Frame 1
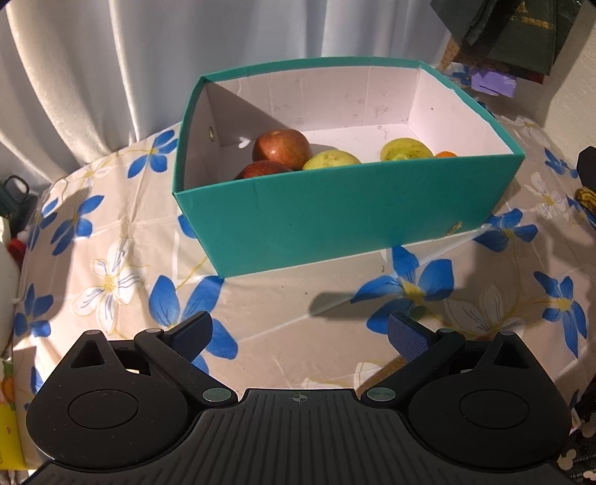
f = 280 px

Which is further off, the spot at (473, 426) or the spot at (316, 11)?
spot at (316, 11)
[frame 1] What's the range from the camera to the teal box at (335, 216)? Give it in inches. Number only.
7.7
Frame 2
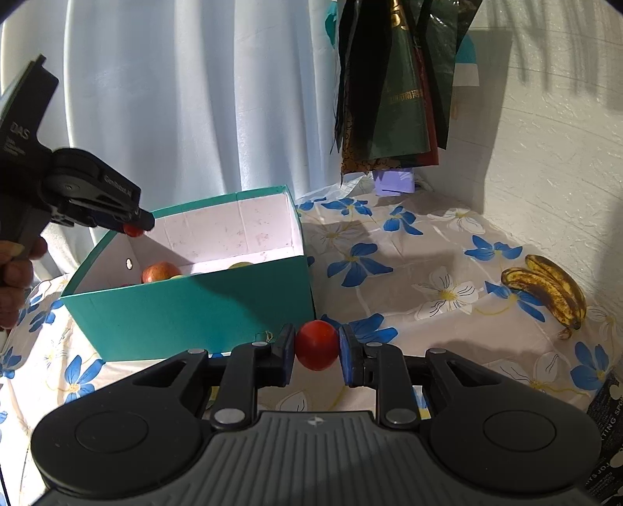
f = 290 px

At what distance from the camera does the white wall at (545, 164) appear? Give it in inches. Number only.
13.5
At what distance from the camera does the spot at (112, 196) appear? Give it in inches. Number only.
5.9
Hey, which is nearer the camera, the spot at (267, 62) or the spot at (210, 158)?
spot at (267, 62)
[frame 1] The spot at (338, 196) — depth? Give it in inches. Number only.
7.0
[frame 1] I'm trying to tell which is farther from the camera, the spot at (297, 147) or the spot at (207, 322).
spot at (297, 147)
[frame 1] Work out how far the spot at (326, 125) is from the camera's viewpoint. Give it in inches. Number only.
14.1
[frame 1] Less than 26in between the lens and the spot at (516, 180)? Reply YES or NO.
YES.
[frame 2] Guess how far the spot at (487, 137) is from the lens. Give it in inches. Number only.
17.1
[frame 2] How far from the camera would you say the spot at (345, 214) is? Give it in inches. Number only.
22.3
